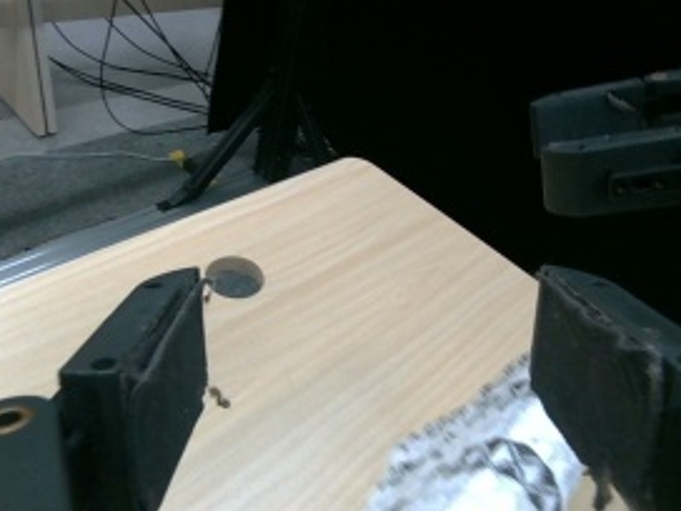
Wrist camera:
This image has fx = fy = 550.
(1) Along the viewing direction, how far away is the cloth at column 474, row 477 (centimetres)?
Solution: 15.3 centimetres from the camera.
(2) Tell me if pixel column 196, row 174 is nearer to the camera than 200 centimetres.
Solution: yes
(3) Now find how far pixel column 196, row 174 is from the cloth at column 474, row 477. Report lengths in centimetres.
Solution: About 135.7 centimetres, straight-line.
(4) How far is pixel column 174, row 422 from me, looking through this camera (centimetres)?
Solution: It's roughly 8.2 centimetres from the lens.
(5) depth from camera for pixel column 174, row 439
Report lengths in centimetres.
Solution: The camera is 8.2 centimetres from pixel column 174, row 439.
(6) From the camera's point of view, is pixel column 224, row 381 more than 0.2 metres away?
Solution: yes
